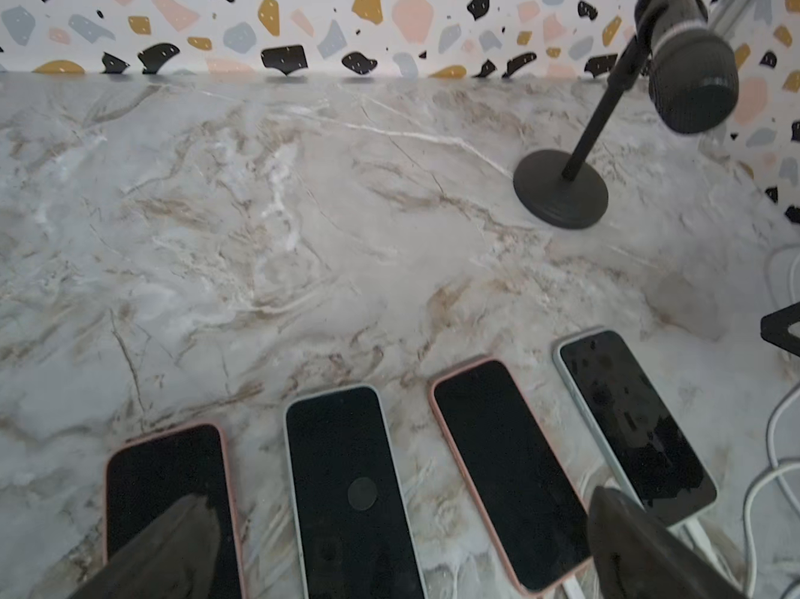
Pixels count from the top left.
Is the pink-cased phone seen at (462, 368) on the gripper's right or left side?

Right.

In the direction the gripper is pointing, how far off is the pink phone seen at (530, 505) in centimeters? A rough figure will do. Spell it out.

Thirteen centimetres.

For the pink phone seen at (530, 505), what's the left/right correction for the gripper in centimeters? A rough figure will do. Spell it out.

Right: nine centimetres.

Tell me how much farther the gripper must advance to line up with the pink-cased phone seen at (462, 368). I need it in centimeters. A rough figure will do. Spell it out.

Twenty-one centimetres.

